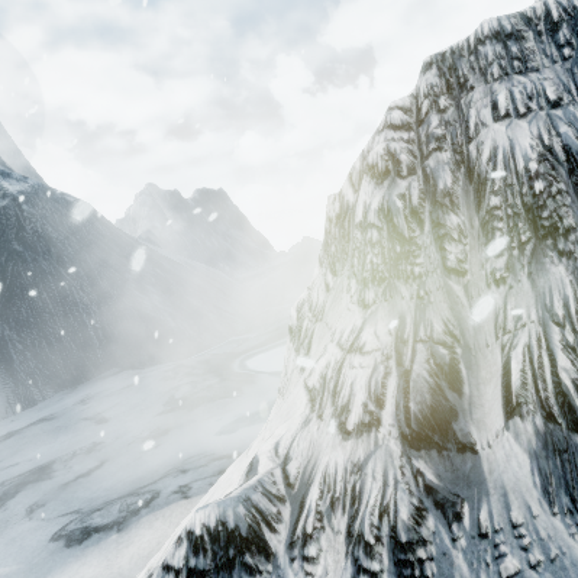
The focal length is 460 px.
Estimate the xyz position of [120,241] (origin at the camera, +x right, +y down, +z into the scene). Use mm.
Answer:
(-9517, -2920, 27283)

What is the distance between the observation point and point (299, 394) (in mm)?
4151

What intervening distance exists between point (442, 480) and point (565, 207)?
6.67 feet

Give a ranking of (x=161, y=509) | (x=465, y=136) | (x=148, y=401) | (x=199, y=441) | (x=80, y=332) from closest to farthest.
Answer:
(x=465, y=136) → (x=161, y=509) → (x=199, y=441) → (x=148, y=401) → (x=80, y=332)

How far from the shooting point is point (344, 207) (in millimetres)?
4978

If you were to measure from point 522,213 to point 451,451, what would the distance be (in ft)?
5.78

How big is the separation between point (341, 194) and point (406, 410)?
2699 millimetres

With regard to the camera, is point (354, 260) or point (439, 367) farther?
point (354, 260)

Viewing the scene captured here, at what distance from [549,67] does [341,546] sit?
13.6ft

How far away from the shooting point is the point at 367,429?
317cm

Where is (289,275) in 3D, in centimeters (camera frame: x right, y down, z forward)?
(12, -108, 3249)

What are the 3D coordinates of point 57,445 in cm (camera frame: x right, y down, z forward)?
(-578, 382, 1290)

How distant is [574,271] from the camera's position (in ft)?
9.95

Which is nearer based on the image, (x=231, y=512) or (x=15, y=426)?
(x=231, y=512)

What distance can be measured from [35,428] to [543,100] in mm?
15651

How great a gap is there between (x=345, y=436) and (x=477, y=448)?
858 millimetres

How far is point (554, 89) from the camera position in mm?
3643

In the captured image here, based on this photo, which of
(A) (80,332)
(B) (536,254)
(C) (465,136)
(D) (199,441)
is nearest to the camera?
(B) (536,254)

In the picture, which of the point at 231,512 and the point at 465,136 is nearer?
the point at 231,512

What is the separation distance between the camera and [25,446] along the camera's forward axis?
13.6 meters

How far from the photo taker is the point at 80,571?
6306 millimetres

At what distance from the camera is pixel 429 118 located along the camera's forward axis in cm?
432

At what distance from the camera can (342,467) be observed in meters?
3.21
